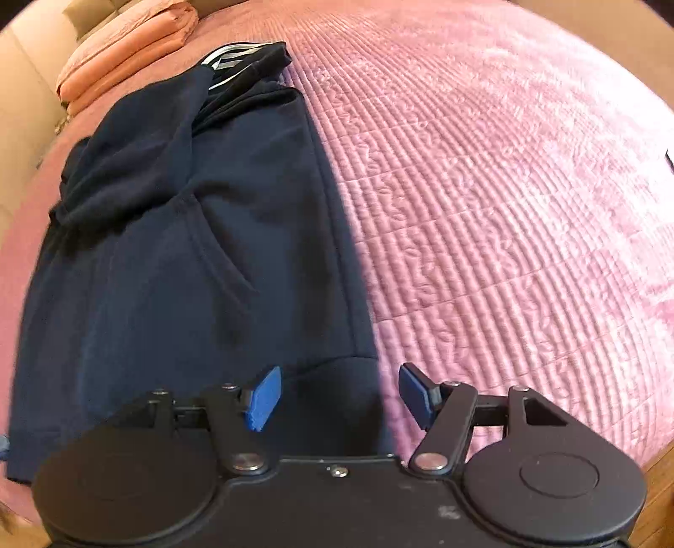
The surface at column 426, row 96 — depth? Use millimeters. About 300 mm.
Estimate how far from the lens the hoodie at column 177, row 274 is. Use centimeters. It's about 23.5 cm away.
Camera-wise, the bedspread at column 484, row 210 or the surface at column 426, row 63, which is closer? The bedspread at column 484, row 210 is nearer.
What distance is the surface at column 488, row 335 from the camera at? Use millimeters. 186 mm.
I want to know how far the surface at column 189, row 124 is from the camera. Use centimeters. I'd estimate 32.2 cm.
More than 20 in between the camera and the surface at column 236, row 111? no
